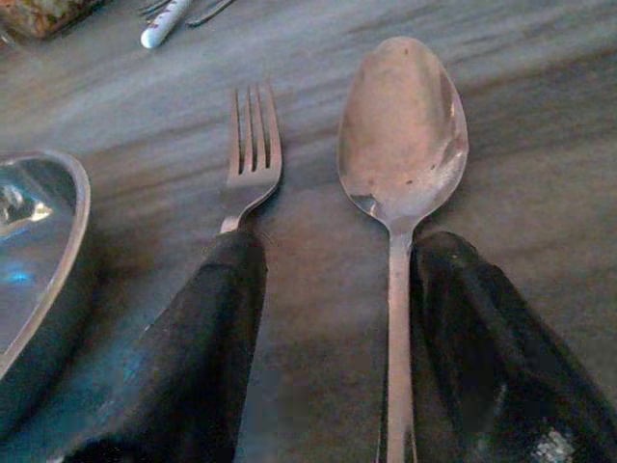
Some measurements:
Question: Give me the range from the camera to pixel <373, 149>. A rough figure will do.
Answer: 13 cm

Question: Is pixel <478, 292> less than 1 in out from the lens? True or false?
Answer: False

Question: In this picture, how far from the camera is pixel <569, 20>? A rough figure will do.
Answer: 14 cm

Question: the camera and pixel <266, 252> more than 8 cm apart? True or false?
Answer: True

